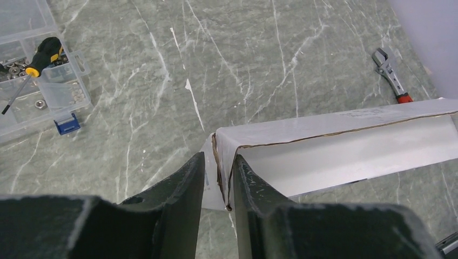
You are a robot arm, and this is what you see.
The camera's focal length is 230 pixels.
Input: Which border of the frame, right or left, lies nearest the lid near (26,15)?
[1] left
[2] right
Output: 1
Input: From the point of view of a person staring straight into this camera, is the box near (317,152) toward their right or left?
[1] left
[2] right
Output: 1
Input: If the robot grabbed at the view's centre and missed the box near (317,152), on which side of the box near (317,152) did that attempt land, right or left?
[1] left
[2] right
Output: 1
